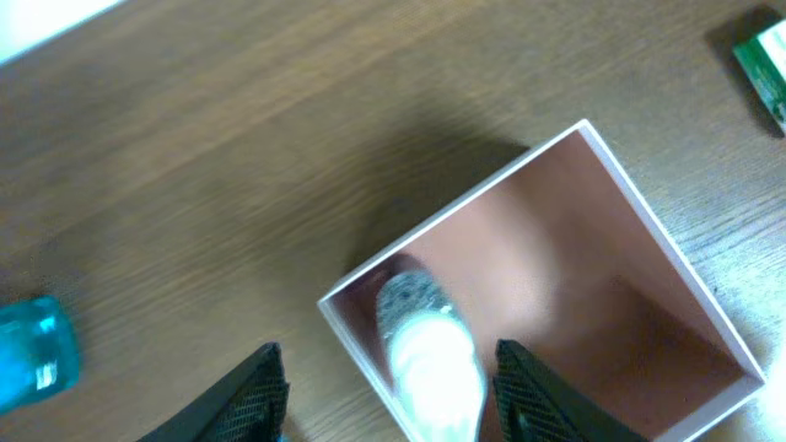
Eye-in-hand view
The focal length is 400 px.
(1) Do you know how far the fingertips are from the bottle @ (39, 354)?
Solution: 0.334 metres.
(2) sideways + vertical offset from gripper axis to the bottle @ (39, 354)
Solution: Left 0.262 metres, then down 0.145 metres.
